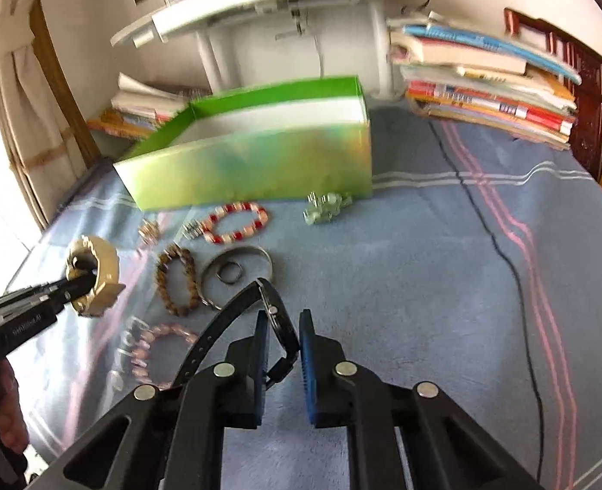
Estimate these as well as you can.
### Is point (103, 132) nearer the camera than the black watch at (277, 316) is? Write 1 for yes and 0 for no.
0

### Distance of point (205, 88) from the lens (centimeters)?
53 cm

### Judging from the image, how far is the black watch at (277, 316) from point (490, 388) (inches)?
5 in

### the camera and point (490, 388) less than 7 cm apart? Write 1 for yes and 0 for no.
0

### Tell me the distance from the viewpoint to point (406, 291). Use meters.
0.17 m

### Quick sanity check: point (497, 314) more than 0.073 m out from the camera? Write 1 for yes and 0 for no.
1

